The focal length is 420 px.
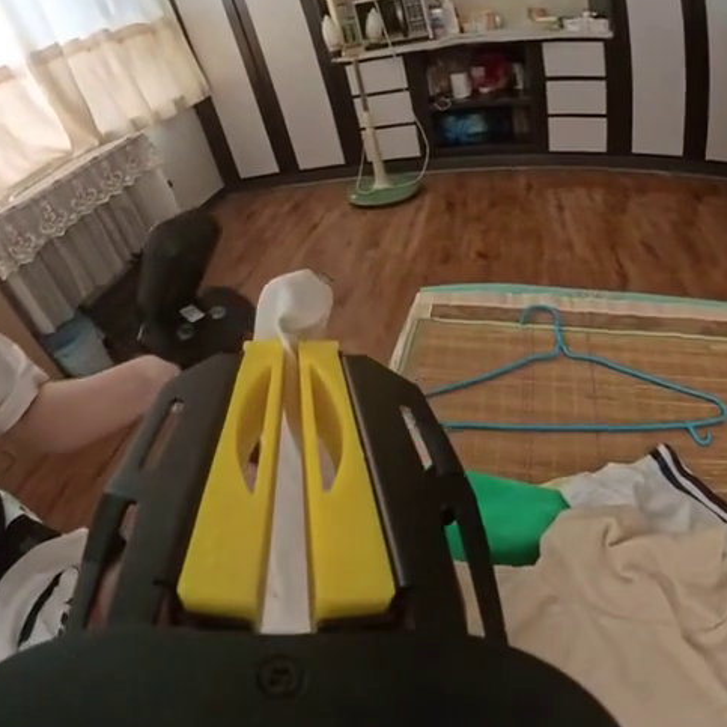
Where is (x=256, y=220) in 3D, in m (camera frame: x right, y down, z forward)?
(-0.725, -1.001, 2.765)

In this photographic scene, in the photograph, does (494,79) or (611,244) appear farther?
(494,79)

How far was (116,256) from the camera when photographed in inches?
65.24

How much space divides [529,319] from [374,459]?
72.3cm

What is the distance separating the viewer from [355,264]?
6.853 ft

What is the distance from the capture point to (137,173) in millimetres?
1682

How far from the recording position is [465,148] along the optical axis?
2.541 metres

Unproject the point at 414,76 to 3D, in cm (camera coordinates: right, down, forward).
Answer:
(39.6, -177.7, 229.8)

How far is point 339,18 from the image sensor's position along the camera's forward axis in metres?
1.859

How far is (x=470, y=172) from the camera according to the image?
2.583 meters

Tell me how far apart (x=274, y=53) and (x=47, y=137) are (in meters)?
1.619

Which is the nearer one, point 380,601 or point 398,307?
point 380,601

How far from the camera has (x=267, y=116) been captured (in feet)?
8.771

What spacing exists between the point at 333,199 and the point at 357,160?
384 mm

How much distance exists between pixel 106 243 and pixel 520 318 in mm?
1709

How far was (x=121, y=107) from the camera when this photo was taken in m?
1.849

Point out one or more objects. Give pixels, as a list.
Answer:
- white short sleeve [291, 316]

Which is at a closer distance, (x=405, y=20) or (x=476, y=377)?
(x=476, y=377)
